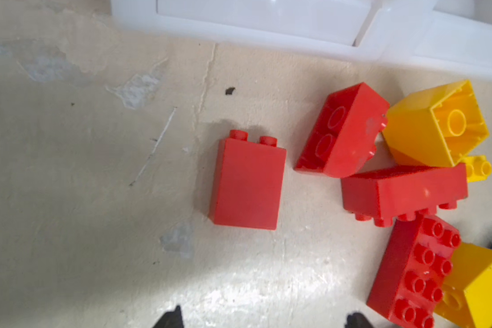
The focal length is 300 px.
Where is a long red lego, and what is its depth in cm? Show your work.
Location: (400, 192)
Edges: (343, 205), (466, 182)
Apparent size = √((466 - 343)² + (205 - 182)²) = 125 px
Physical size ≈ 7.1 cm
Distance from the camera = focal length × physical size / apparent size = 300 × 7.1 / 125 = 17.0 cm
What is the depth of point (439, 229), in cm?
17.7
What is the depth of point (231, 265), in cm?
15.5
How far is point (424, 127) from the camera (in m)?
0.155
